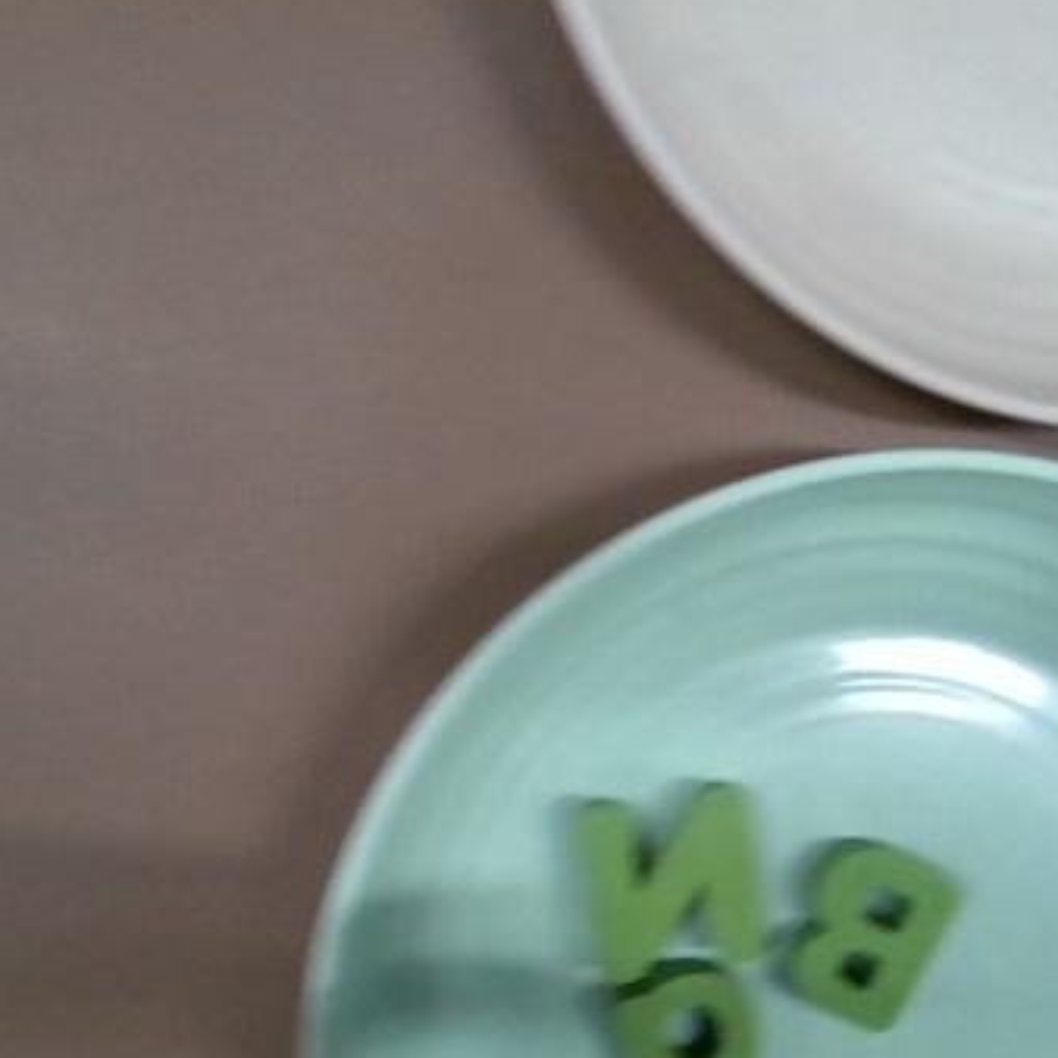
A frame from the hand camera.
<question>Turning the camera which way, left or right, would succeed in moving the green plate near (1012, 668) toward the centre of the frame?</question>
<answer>right</answer>
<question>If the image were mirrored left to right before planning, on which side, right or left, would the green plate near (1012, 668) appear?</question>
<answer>left</answer>
